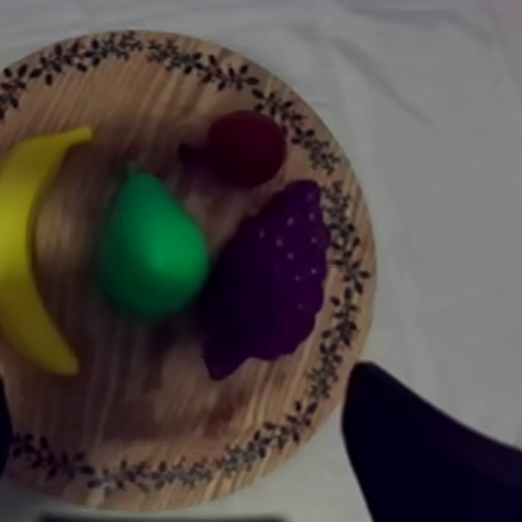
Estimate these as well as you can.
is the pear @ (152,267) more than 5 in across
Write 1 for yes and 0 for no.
0
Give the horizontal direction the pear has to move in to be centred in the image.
right
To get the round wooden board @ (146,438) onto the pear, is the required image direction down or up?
up
